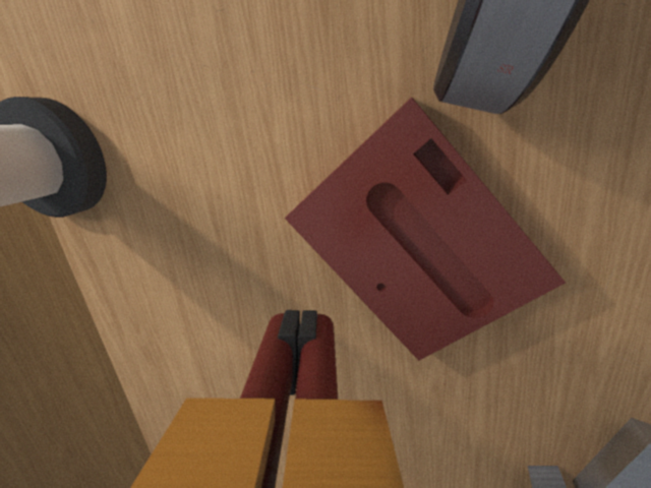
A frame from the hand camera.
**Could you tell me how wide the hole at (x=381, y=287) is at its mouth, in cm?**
0.6 centimeters.

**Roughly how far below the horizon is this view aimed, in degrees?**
64°.

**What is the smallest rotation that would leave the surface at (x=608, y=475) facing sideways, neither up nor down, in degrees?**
1°.

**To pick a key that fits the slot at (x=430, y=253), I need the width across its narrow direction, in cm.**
2.2 centimeters.

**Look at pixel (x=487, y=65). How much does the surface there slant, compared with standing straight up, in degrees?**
47°.

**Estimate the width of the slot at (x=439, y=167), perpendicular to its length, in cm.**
1.3 centimeters.

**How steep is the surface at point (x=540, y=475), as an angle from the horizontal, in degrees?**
90°.

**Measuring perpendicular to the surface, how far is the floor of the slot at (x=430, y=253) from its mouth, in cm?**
0.9 centimeters.

